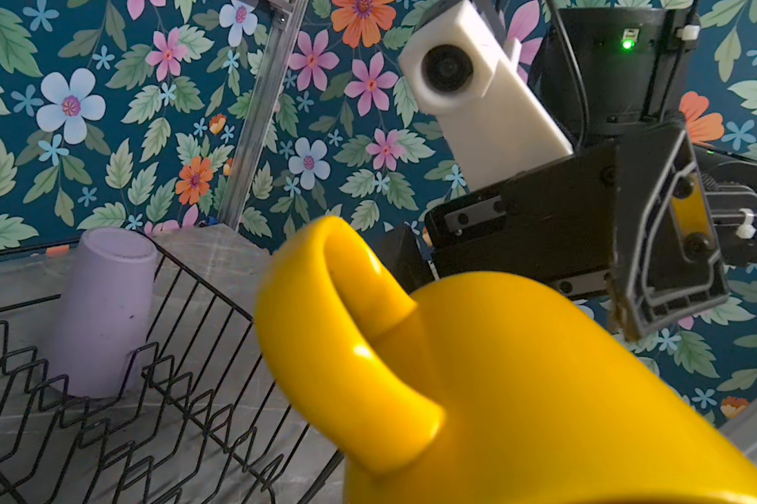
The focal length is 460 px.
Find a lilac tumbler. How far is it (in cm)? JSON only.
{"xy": [103, 324], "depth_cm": 39.3}
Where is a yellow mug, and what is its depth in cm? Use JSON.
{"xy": [539, 476], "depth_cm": 6.1}
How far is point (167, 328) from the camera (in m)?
0.581
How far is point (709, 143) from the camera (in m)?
0.608
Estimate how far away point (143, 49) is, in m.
0.621
